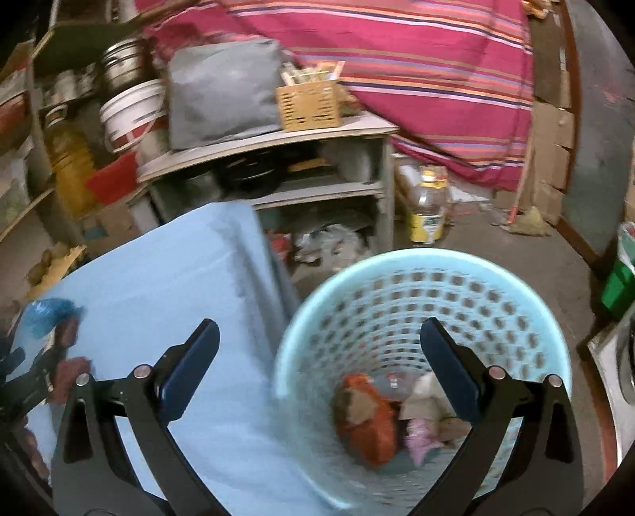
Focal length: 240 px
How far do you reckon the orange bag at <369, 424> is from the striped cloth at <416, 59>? about 1.106 m
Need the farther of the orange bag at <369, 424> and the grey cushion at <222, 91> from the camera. the grey cushion
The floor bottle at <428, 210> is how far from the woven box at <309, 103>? about 0.614 m
